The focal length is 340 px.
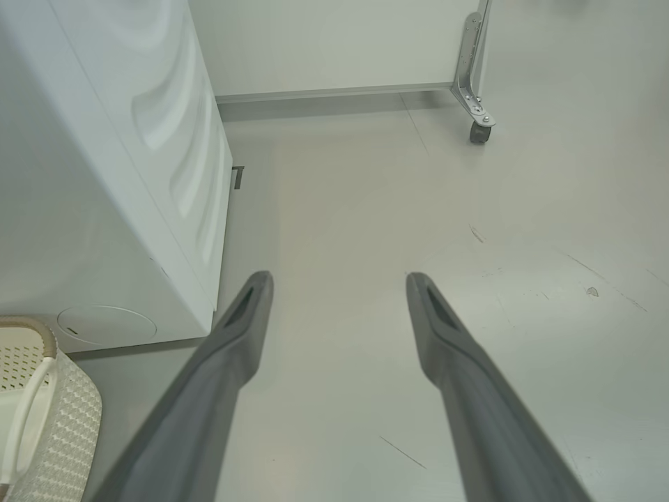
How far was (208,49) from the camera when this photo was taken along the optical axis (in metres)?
0.696

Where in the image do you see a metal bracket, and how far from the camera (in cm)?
[469, 62], 77.2 cm

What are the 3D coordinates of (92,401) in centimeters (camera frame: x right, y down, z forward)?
(-26.9, 16.8, 37.0)

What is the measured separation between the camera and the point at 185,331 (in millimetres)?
417

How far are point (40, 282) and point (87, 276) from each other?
0.045 m

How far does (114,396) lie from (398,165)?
62.3cm

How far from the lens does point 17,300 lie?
0.324 meters

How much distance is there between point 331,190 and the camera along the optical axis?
0.670 metres

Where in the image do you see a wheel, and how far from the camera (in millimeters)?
(477, 132), 755 millimeters

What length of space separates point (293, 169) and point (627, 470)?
2.195 ft

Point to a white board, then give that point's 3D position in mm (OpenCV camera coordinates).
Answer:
(332, 42), at (-4, -437, 713)

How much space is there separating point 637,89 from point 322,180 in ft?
3.164

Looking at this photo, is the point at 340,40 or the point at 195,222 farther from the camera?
the point at 340,40

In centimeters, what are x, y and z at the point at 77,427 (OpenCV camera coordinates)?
(-25.6, 17.5, 32.8)

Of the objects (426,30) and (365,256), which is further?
(426,30)

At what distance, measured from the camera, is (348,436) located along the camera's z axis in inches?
15.16

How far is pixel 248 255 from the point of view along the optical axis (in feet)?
1.847

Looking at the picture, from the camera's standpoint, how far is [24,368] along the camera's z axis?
1.253ft

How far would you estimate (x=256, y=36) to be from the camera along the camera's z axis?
688 millimetres
